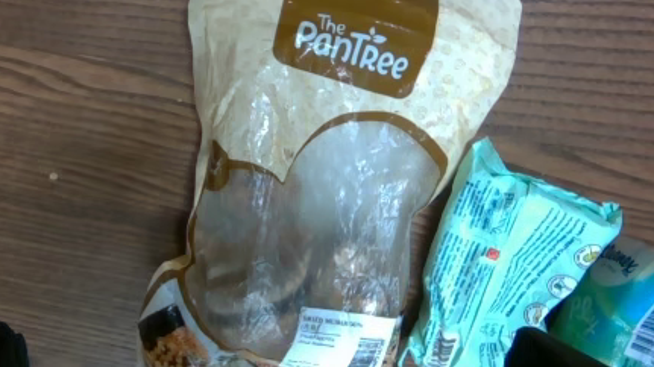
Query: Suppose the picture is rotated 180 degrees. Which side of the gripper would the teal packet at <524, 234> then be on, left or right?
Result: left
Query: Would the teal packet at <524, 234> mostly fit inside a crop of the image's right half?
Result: yes
